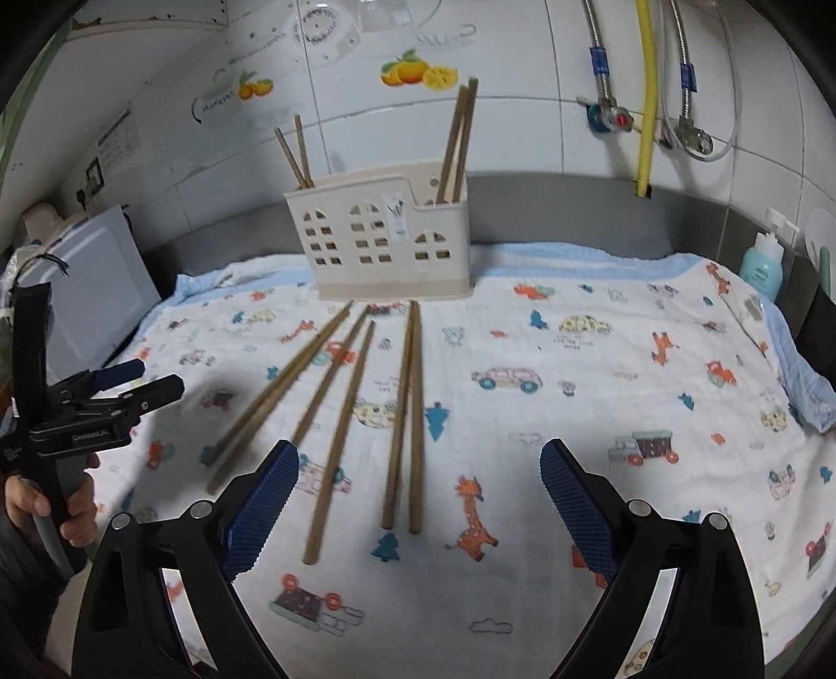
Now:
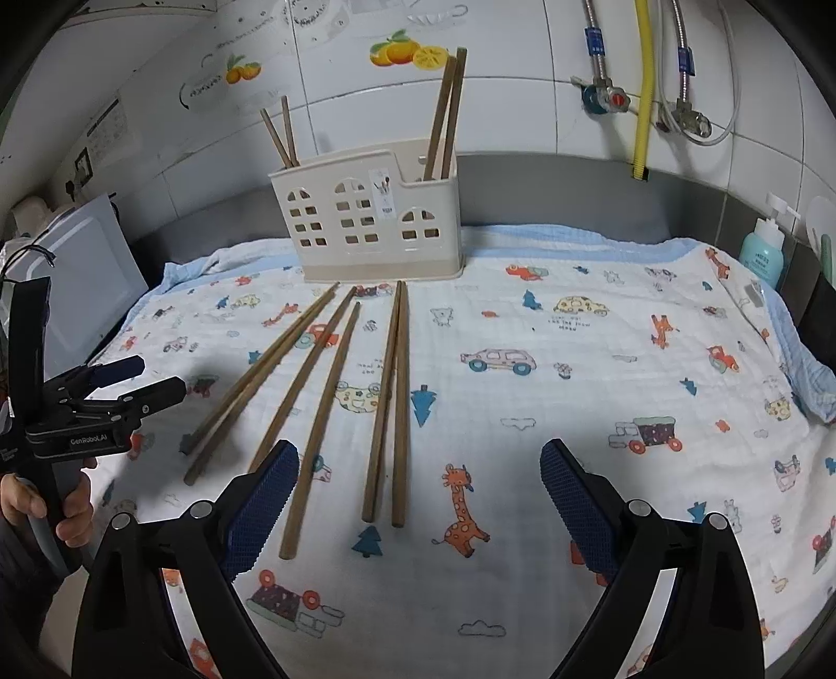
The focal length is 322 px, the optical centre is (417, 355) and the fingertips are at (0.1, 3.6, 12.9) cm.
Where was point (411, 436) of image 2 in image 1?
[426, 450]
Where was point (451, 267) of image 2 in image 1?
[462, 287]
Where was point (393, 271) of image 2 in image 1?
[406, 291]
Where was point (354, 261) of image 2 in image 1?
[368, 280]
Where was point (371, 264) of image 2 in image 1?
[385, 283]
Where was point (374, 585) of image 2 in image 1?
[392, 587]
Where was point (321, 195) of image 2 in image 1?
[336, 216]
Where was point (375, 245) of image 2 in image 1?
[388, 265]
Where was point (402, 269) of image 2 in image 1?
[415, 289]
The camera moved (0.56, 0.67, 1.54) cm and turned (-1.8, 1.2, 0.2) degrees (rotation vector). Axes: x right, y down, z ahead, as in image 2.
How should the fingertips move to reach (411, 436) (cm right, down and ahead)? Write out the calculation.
In image 1: (426, 450)
Lens distortion: small
Corrected for the turn = (426, 450) rotated by (1.8, -1.2, -0.2) degrees = (420, 439)
Parallax in x = 420 - 411 = 9 px, too small to triangulate
Depth: about 19.9 cm
Right of the camera = (x - centre x) * depth / focal length = (411 - 417) * 19.9 / 322 = -0.4 cm
Down from the camera = (y - centre y) * depth / focal length = (436 - 355) * 19.9 / 322 = 5.0 cm
Offset = (right, down, depth) - fingertips = (-0.4, 5.0, 19.9) - (0.1, 3.6, 12.9) = (-0.5, 1.4, 7.0) cm
Between the fingers? no
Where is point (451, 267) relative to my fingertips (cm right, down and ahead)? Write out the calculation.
In image 1: (462, 287)
Lens distortion: small
Corrected for the turn = (462, 287) rotated by (1.8, -1.2, -0.2) degrees = (455, 276)
Parallax in y = 276 - 267 = 9 px, too small to triangulate
Depth: about 32.7 cm
Right of the camera: about 3.6 cm
Down from the camera: about -9.2 cm
Offset = (right, down, depth) - fingertips = (3.6, -9.2, 32.7) - (0.1, 3.6, 12.9) = (3.5, -12.8, 19.8) cm
Between the fingers? no
